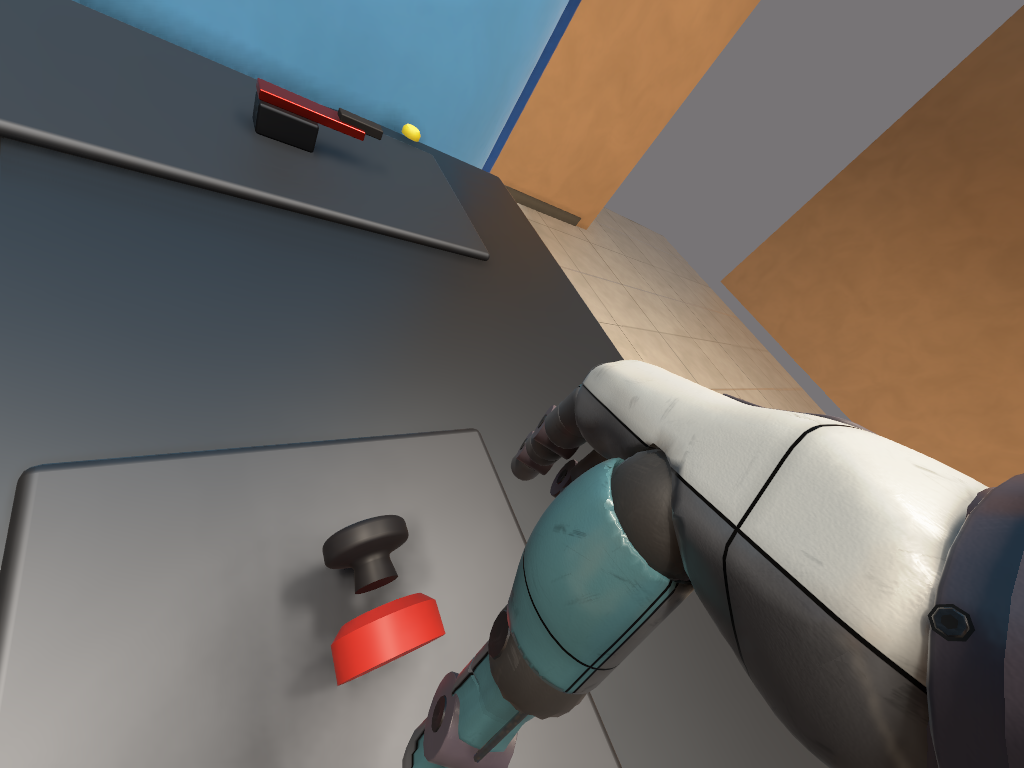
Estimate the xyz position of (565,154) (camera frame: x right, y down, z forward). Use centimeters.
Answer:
(48.1, -206.4, 360.5)

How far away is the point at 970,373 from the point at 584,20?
19.597ft

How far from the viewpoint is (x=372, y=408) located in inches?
14.53

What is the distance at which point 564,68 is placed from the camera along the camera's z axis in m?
3.007

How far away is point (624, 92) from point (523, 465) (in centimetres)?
409.3

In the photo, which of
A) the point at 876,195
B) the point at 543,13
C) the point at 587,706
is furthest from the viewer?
the point at 876,195

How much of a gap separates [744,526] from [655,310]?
4.259 meters

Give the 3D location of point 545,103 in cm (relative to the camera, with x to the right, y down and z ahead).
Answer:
(26.4, -221.2, 316.2)

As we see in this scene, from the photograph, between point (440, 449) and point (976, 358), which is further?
point (976, 358)

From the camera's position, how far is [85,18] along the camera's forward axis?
475mm

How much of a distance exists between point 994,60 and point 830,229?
86.05 inches

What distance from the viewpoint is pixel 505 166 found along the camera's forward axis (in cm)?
346.2

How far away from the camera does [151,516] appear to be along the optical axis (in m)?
0.223

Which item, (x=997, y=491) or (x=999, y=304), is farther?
(x=999, y=304)

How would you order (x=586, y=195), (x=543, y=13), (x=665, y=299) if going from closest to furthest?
(x=543, y=13)
(x=586, y=195)
(x=665, y=299)

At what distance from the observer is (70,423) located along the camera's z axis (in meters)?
0.244

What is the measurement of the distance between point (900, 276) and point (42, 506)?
299.17 inches

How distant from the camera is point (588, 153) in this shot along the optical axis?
3694 mm

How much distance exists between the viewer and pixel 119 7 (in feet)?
1.703

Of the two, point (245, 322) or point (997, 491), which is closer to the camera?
point (997, 491)

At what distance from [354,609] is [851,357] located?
7376 mm

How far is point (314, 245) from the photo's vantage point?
467 millimetres

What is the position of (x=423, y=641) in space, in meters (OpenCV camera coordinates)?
(-0.044, 0.128, 0.199)
